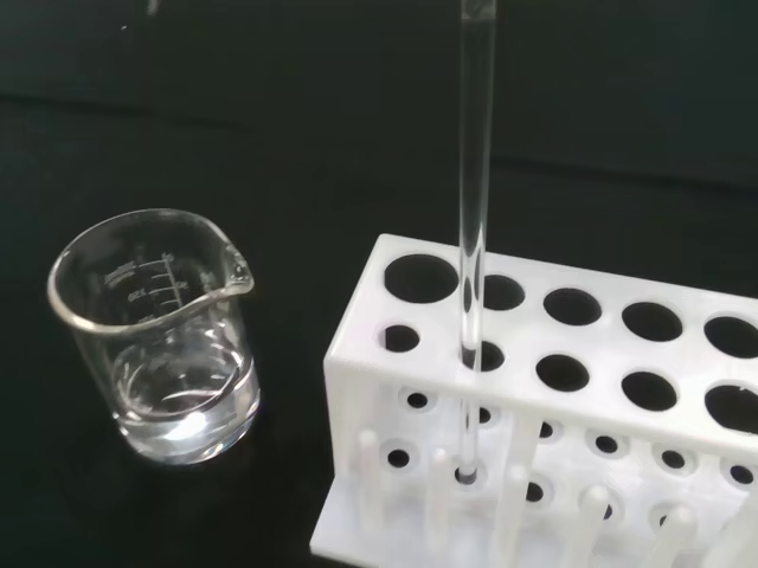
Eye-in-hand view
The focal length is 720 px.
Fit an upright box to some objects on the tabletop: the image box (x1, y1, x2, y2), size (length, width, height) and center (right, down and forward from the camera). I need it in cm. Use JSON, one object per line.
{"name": "glass beaker", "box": [47, 209, 259, 464], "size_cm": [6.5, 6.5, 9.9], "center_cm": [-9.0, 2.8, 31.3]}

